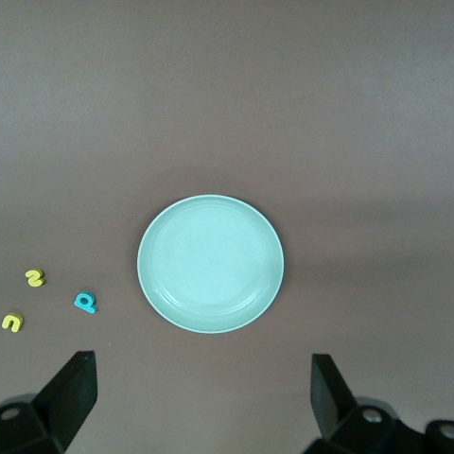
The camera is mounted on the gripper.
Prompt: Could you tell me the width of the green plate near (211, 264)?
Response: 19.9 centimeters

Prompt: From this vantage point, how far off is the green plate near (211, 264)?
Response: 51.8 centimeters

